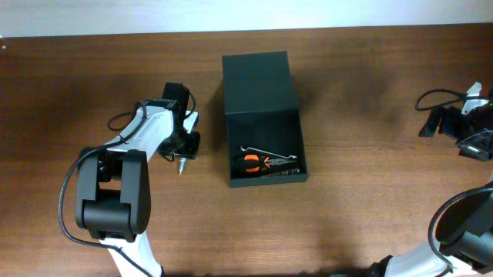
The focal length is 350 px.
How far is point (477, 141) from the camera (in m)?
0.690
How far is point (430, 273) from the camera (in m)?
0.572
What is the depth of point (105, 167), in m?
0.536
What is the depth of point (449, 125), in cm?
70.5
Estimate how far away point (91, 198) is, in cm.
50.2
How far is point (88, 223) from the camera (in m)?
0.507
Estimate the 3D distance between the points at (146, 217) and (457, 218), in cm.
44.5
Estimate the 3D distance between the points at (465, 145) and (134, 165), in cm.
63.1
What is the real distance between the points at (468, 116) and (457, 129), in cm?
3.6
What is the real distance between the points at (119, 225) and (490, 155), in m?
0.718
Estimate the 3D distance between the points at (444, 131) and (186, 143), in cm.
55.8
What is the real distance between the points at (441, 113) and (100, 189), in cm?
67.3
